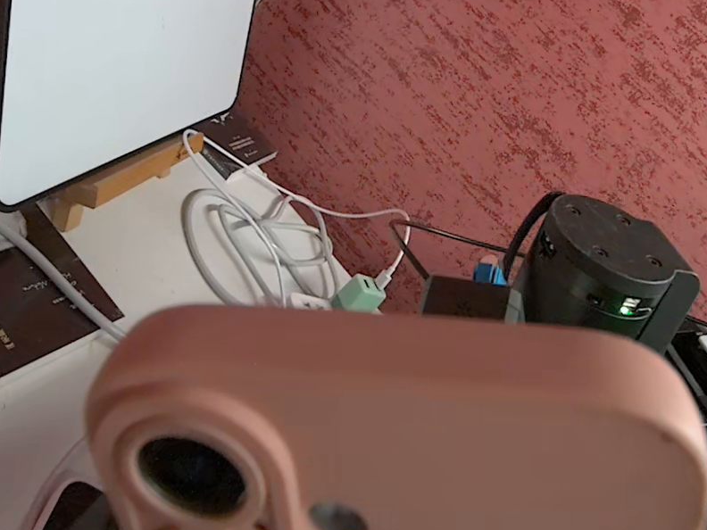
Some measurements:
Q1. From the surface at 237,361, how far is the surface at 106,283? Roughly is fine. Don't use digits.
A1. four hundred ninety-seven millimetres

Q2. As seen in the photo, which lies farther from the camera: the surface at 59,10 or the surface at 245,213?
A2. the surface at 245,213

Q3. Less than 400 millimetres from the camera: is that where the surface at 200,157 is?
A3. no

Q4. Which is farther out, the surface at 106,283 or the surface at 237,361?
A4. the surface at 106,283

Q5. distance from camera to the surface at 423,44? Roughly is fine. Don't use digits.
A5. seven hundred seventy-eight millimetres

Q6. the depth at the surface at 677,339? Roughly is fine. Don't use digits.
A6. three hundred thirty-two millimetres

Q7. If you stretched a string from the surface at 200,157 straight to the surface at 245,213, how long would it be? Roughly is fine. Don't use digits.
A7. ninety-nine millimetres

